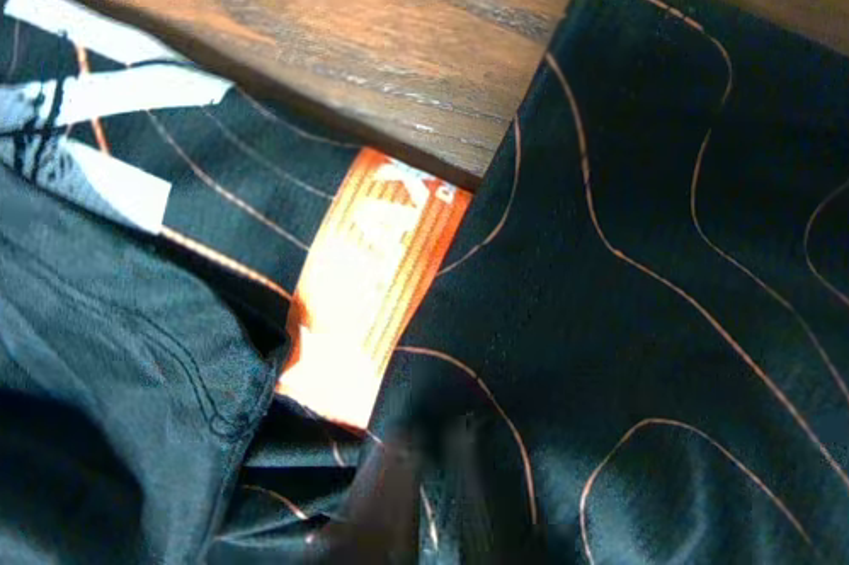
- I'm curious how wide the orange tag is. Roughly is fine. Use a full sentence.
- From the image, the width of the orange tag is estimated at 0.02 m.
